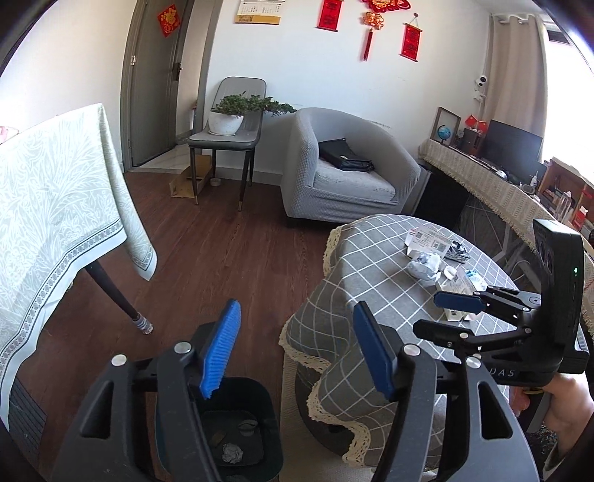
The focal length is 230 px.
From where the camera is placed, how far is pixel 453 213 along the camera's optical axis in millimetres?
1534

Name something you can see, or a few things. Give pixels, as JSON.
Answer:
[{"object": "crumpled grey paper ball", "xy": [232, 453]}]

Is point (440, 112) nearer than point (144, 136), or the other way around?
point (440, 112)

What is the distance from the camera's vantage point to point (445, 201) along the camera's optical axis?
58.36 inches

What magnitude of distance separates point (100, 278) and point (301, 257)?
88.3cm

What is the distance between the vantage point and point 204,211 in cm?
132.2

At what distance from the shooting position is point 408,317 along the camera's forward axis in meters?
0.256

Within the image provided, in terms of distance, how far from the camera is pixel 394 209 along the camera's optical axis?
122.9 cm

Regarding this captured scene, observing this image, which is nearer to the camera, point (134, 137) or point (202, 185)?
point (202, 185)

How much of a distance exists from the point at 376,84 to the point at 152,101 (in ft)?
6.868

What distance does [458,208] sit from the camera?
150.1 centimetres

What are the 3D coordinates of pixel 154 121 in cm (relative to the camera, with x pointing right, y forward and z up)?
(-148.2, 181.1, 131.3)

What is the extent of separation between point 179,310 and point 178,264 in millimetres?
264

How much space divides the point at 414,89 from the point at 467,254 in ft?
5.182

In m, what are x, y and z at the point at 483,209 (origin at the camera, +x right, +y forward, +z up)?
(1.456, 1.302, 0.280)

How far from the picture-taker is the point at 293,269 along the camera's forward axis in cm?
105.1

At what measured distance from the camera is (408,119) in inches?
55.32
